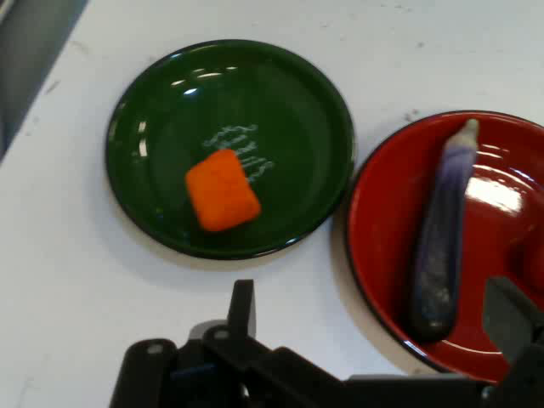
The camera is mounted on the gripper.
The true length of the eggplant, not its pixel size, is 18.6 cm.
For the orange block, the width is 5.0 cm.
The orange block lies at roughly 41.9 cm from the camera.
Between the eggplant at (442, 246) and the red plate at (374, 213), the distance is 6.6 cm.
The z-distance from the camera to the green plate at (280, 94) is 51.4 cm.
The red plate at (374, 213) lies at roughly 46.1 cm from the camera.
